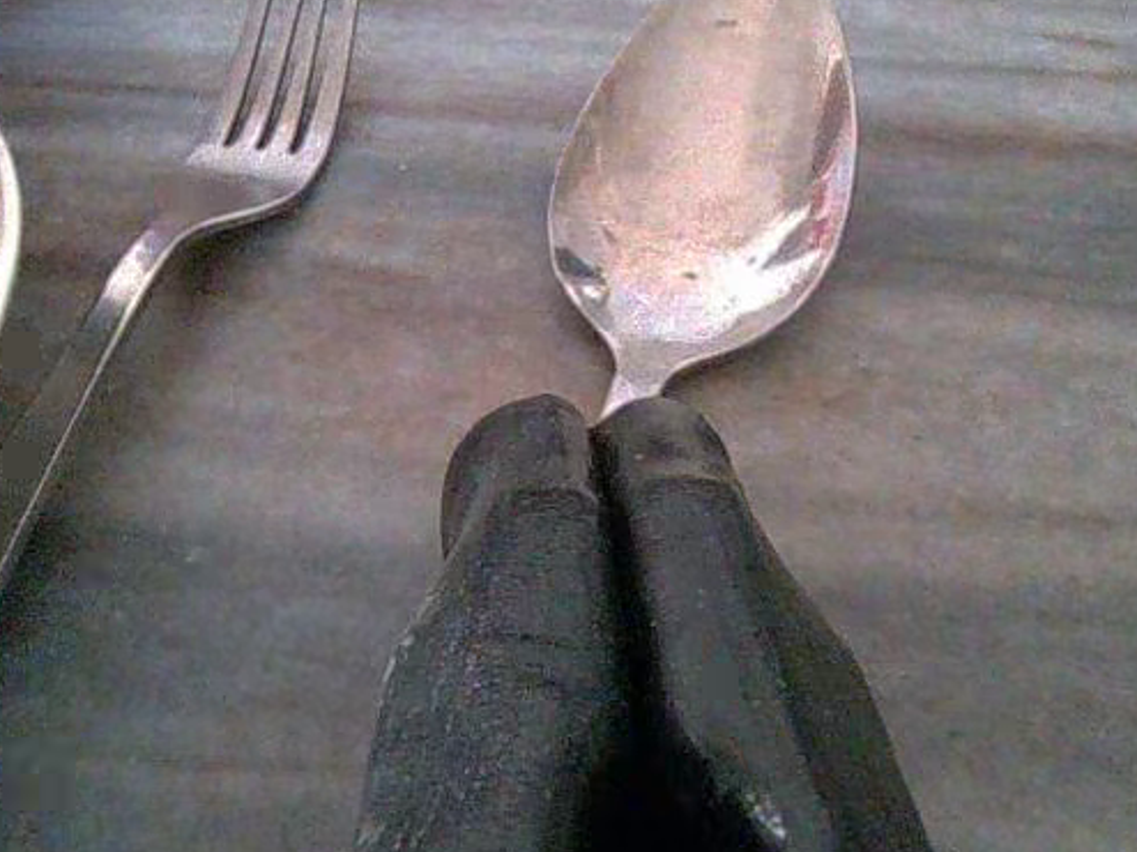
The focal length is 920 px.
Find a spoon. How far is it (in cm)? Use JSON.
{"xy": [707, 153], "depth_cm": 13.1}
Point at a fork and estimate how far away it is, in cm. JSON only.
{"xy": [222, 199], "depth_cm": 13.2}
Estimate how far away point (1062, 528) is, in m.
0.097
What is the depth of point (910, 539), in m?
0.097
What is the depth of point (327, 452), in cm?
10.6
